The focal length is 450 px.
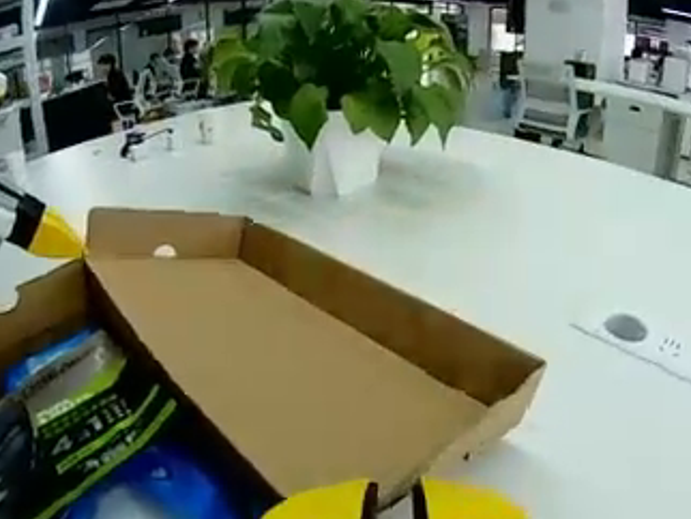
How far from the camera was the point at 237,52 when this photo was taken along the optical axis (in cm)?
57.0

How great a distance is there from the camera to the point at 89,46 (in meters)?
5.282

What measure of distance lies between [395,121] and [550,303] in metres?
0.323

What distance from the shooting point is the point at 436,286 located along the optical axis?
417 mm

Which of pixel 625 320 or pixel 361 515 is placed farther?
pixel 625 320

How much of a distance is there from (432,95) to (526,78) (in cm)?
288.0

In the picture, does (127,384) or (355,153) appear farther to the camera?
(355,153)

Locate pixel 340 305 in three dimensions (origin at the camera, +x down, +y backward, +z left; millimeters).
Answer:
(33, -325, 4)

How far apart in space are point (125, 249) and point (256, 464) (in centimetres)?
25.1

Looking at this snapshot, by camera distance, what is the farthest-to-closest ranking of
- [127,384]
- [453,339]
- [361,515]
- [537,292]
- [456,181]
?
[456,181] → [537,292] → [453,339] → [127,384] → [361,515]

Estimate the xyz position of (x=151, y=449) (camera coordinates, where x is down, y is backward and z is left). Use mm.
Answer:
(88, -188, 95)

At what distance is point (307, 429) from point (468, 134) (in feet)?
3.149

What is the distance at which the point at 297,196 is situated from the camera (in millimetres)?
660

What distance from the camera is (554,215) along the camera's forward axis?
0.563 metres

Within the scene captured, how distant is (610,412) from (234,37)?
0.626m

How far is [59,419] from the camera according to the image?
0.674 feet

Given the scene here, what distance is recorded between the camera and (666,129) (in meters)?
2.292

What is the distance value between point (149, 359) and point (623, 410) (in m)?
0.300

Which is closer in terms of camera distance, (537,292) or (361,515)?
(361,515)

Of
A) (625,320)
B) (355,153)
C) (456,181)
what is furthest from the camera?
(456,181)

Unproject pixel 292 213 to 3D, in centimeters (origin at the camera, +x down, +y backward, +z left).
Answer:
(-6.2, -60.1, 7.1)

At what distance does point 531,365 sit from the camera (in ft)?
0.740

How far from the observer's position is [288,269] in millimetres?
366
